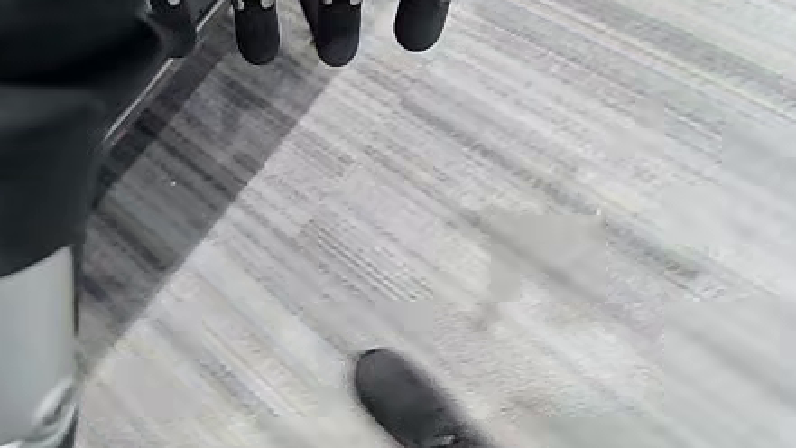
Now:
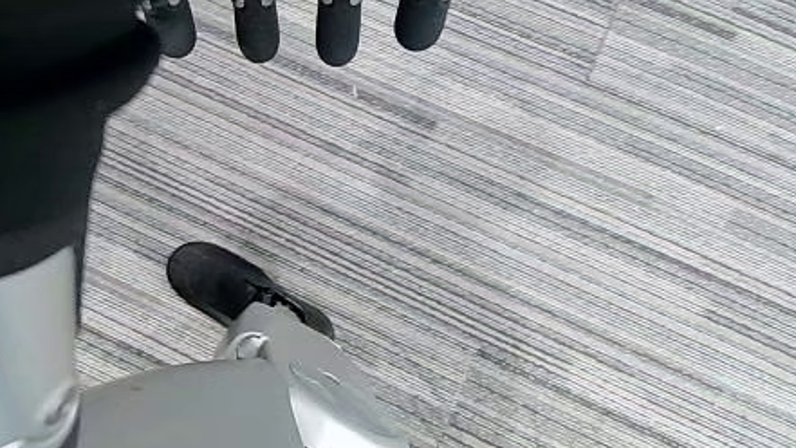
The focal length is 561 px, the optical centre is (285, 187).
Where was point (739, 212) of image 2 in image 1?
out of view
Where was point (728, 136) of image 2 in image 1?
out of view
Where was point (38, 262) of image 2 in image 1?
on the gripper
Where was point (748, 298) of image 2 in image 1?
out of view
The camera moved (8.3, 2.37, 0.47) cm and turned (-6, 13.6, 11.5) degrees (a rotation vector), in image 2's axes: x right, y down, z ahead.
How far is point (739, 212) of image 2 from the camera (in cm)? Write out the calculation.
Same point in image 1: out of view, so can't triangulate
Estimated depth ≈ 57.1 cm
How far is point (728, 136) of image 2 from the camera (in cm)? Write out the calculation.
Same point in image 1: out of view, so can't triangulate
Estimated depth ≈ 58.2 cm
